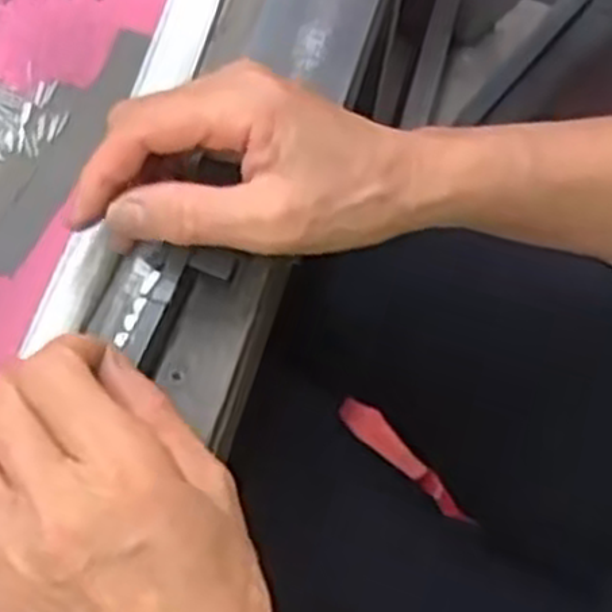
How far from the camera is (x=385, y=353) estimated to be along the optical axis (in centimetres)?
60.5

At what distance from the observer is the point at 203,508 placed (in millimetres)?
311

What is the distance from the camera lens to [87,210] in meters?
0.358

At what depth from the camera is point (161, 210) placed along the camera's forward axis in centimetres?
35.3

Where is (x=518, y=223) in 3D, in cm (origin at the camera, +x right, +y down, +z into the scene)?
(8.3, -3.3, 40.0)

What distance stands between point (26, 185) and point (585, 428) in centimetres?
35.3

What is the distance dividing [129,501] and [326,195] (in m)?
0.125

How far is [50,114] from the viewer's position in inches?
16.29

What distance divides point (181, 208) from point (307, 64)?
11.7cm

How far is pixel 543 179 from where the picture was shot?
1.250 feet

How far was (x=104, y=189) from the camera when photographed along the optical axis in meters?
0.356

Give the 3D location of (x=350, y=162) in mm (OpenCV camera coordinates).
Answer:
(16, -52, 358)

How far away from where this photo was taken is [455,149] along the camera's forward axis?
1.230 feet

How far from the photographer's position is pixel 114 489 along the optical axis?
11.55 inches

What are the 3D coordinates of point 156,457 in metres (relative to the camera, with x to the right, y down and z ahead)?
(-0.044, 0.044, 0.303)
